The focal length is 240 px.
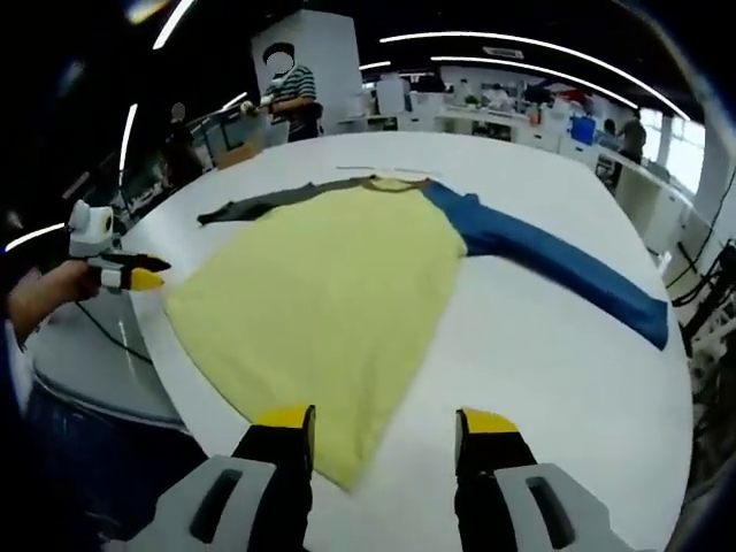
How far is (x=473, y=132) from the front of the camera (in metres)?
3.663

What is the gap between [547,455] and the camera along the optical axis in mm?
107

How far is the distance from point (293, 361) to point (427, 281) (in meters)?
0.143

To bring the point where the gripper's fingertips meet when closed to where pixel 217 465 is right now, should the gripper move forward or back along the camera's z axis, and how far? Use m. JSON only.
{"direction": "back", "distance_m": 0.079}

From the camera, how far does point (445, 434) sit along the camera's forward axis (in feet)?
0.444

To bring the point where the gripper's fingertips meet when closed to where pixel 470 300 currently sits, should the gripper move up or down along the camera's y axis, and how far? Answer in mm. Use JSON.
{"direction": "up", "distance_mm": 50}

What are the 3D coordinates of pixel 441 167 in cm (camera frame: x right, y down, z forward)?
(14.1, -29.3, 49.2)

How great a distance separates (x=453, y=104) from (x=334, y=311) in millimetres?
5573

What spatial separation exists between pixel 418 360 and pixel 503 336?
2.94 inches

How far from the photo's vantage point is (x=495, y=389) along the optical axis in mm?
151

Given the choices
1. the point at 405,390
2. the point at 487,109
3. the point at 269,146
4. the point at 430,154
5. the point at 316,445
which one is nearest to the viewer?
the point at 316,445

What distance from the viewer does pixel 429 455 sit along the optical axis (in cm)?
12.7

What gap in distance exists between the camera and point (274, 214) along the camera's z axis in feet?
1.311

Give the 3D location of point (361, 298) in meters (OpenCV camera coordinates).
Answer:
(-0.017, 0.003, 0.227)

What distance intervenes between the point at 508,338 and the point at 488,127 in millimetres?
5037

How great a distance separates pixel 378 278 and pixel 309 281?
0.074m

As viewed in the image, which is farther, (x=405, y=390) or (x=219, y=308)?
(x=219, y=308)

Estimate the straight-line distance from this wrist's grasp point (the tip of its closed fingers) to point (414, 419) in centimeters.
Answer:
3.4

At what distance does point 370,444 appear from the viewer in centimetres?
13.6

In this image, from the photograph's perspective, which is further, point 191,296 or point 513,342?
point 191,296

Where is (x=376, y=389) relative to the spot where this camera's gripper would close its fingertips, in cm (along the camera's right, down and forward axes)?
(-1.3, 1.1, 3.6)

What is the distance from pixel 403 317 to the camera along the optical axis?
0.676 feet

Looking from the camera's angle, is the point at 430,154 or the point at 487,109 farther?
the point at 487,109

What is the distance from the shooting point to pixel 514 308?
7.83 inches

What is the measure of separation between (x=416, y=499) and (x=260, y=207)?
1.678 feet

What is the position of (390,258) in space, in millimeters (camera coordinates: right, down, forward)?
(12, -40, 264)

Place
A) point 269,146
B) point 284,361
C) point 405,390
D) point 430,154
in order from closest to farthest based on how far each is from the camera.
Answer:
1. point 405,390
2. point 284,361
3. point 430,154
4. point 269,146
